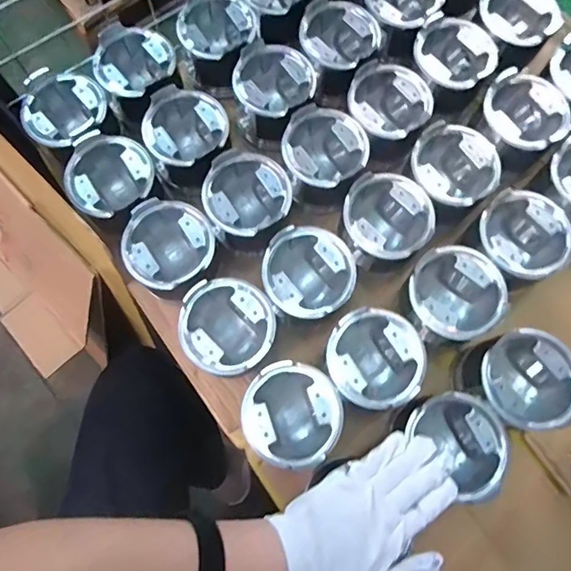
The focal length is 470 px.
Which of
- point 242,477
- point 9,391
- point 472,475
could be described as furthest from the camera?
point 9,391

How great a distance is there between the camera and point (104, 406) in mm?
626

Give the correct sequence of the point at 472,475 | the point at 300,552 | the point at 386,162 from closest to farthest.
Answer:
the point at 300,552 < the point at 472,475 < the point at 386,162

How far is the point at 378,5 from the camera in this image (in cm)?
59.9

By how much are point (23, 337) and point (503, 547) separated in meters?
0.849

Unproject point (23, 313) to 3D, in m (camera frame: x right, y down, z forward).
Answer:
(-0.504, 0.054, 0.884)

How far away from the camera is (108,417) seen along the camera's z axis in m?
0.623

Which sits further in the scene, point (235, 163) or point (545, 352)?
point (235, 163)

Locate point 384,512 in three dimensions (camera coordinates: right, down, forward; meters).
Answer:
(0.086, 0.197, 0.407)

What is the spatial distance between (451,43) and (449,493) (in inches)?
21.33

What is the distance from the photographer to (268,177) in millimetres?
529

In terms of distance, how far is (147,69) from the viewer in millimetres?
622

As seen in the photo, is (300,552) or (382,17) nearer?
(300,552)

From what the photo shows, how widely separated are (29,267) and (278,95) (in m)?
0.586

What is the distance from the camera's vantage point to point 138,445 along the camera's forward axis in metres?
0.630

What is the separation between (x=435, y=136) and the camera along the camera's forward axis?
0.551 metres

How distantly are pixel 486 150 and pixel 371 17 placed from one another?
0.225 meters

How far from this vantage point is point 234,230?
51.0cm

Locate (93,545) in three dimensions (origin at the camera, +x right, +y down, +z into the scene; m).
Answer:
(-0.128, 0.173, 0.308)

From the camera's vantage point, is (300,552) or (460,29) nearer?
(300,552)

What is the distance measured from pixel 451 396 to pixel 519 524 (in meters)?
0.197

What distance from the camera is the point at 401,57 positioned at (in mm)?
620

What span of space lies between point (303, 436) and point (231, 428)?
95mm
